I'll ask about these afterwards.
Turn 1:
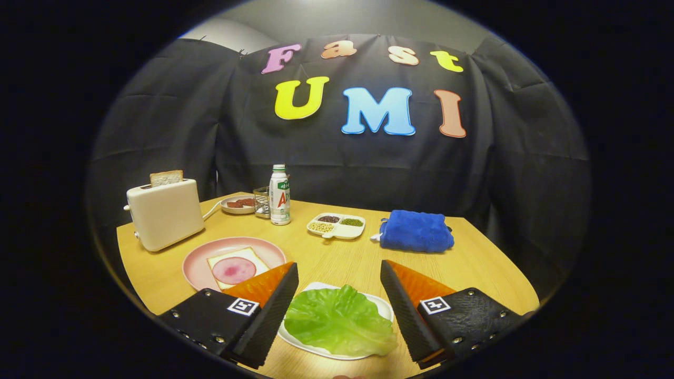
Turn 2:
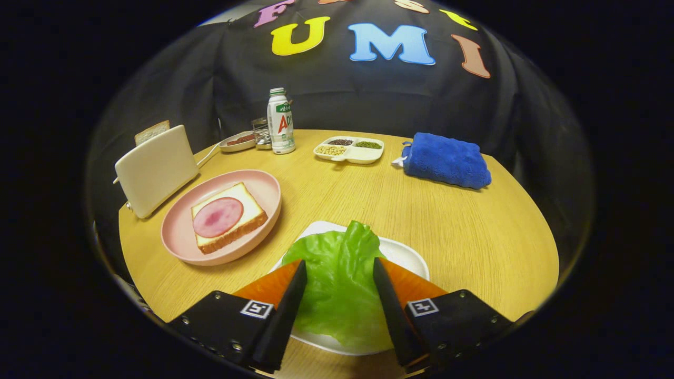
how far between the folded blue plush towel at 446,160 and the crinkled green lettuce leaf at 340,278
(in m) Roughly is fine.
Roughly 0.30 meters.
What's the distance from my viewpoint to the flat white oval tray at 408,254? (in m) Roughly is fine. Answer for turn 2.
I'd say 0.16 meters.
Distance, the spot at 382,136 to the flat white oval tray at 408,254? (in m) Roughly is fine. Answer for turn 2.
0.55 meters
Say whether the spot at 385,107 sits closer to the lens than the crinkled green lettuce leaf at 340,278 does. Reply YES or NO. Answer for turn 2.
NO
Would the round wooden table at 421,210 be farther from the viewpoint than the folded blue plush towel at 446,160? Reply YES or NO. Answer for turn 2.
NO
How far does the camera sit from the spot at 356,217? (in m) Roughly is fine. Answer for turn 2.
It's about 0.24 meters away.
